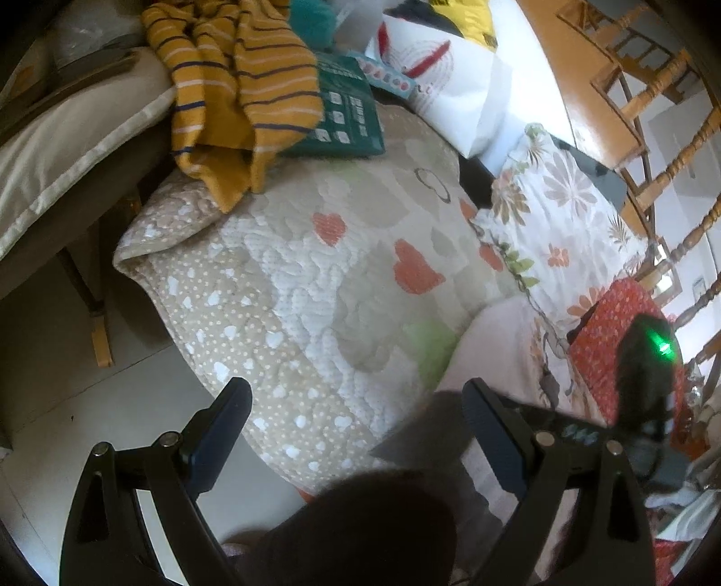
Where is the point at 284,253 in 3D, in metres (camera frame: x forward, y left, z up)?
(0.238, 0.065, 0.043)

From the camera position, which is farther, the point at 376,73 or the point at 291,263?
the point at 376,73

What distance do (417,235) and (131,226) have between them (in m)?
0.36

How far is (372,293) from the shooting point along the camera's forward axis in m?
0.28

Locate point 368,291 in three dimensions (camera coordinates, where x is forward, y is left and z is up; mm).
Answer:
(276, -11, 10)

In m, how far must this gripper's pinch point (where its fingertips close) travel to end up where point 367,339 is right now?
0.12

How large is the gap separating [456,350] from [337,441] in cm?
16.7

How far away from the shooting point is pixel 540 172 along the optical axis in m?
0.53

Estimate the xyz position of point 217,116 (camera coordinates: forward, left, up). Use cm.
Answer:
(16.8, 11.4, 15.2)

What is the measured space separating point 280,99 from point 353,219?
0.16 meters

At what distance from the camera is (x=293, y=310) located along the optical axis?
22.6 centimetres

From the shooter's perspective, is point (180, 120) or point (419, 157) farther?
point (419, 157)

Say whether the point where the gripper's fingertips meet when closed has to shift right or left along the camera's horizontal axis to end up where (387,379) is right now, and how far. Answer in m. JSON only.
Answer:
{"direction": "right", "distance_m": 0.028}

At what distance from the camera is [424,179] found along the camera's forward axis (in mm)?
526

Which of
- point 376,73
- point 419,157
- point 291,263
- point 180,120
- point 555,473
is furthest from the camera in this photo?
point 419,157

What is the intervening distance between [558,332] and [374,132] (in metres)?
0.65

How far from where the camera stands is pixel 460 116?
559 millimetres

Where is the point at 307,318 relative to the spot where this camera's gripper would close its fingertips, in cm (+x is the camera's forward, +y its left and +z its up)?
(9.9, 4.1, 2.1)

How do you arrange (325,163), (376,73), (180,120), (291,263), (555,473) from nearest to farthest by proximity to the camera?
(555,473), (180,120), (291,263), (325,163), (376,73)

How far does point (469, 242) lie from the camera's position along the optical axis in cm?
52.2

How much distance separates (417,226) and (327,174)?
16.2 centimetres

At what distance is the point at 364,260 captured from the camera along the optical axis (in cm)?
29.2

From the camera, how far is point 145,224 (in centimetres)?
16.7

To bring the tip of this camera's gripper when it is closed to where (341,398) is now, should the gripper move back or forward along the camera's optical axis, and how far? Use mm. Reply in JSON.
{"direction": "forward", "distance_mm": 92}

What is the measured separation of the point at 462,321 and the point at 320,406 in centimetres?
23.6

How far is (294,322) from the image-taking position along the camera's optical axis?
22.3cm
